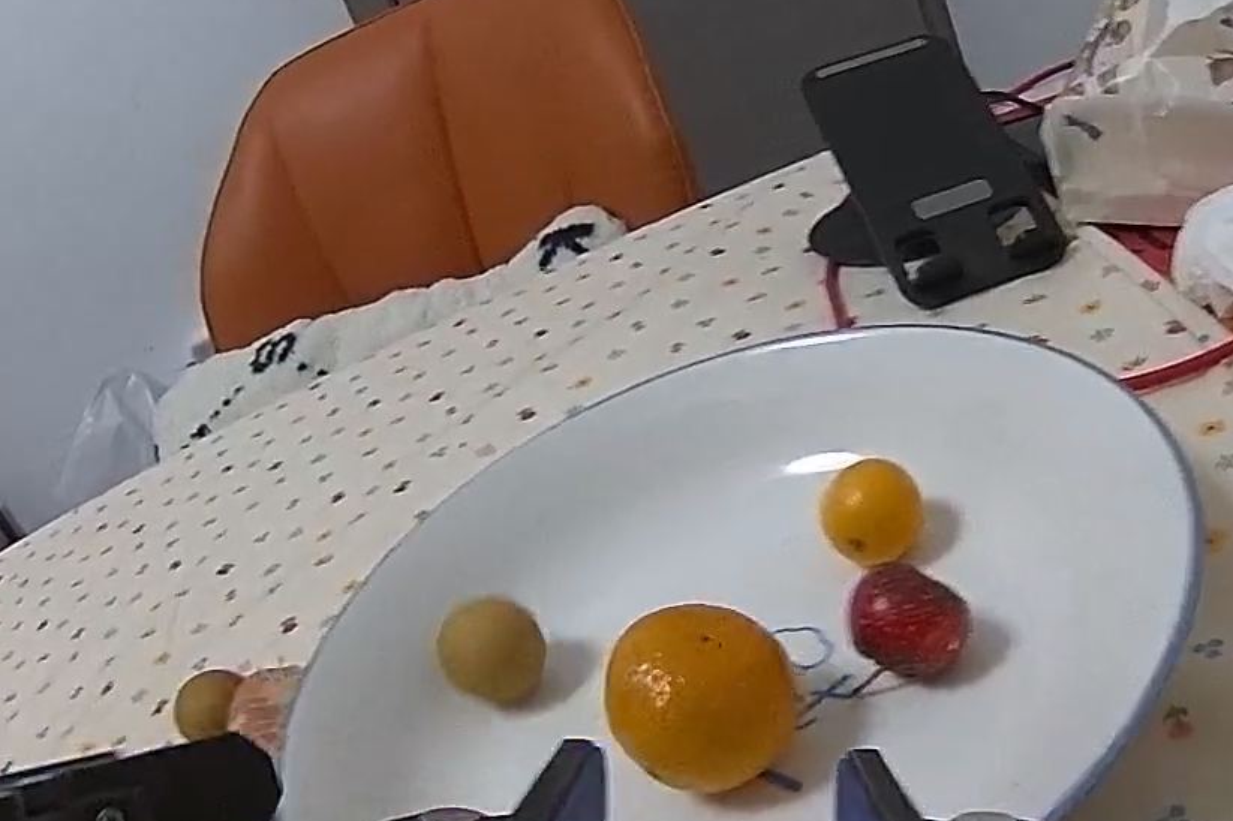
Q: If I crop a thin strip at a time from the left side, which of the red fruit at (911,625) or the orange at (703,700) stays in the picture longer?
A: The red fruit
Q: If the red fruit at (911,625) were shoved straight toward the orange at (703,700), which way would it slide in the camera's view, right or left?
A: Left
Q: If the camera rolled a half turn around its lens axis, which side of the image would the small yellow fruit at (871,510) be on, left or right?
A: Left
Q: With columns numbered from the left edge, is the column shift that would bring the small yellow fruit at (871,510) to the centre negative or positive?
A: Negative
Q: If a gradient fades the image to black at its bottom edge, which of the small yellow fruit at (871,510) or the orange at (703,700) would be dimmed more?
A: The orange
